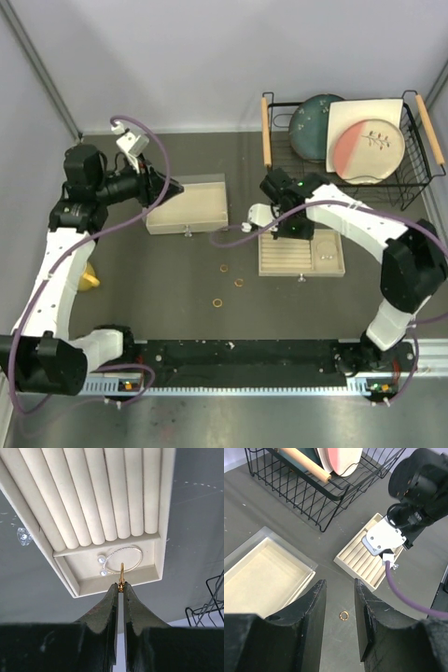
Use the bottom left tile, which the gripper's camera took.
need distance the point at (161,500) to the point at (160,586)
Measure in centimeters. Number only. 20.0
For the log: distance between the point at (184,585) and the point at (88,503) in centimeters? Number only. 26.1
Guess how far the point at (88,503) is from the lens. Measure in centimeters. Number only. 17.4
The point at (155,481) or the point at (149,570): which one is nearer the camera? point at (155,481)
